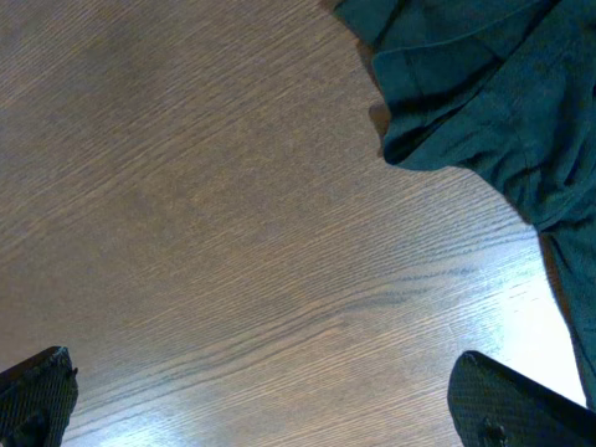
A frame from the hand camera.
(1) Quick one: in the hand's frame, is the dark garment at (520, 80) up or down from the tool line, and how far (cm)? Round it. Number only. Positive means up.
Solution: 5
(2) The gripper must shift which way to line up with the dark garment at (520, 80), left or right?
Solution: right
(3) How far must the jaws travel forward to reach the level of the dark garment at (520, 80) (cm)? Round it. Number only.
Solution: 18
